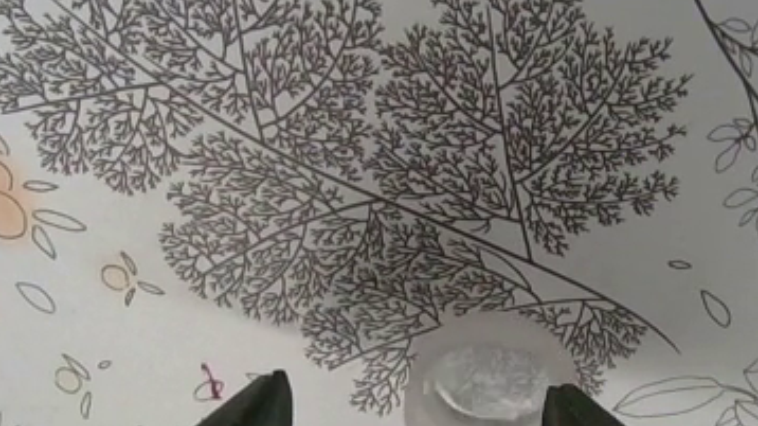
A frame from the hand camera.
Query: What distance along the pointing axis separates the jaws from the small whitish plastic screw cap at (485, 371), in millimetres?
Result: 11 millimetres.
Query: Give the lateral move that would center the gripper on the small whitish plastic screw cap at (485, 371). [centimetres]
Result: 1.3 centimetres right.
